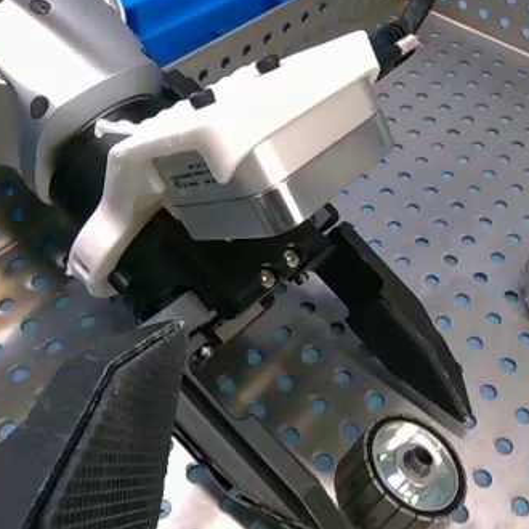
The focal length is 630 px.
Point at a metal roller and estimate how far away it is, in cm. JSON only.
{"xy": [399, 481], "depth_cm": 18.1}
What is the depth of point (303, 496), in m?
0.173
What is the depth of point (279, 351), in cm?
23.7
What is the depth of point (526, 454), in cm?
21.9
